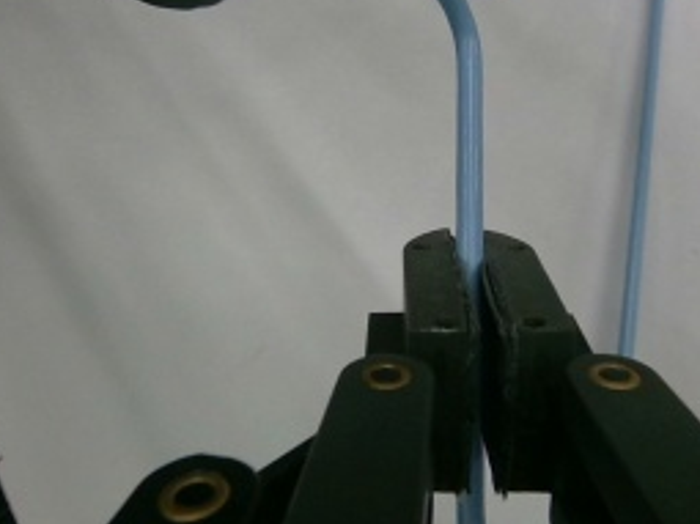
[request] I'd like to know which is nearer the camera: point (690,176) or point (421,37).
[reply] Point (690,176)
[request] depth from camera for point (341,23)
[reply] 21.5 centimetres
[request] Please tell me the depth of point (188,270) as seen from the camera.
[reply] 18.3 centimetres
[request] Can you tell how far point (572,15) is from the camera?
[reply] 20.7 centimetres
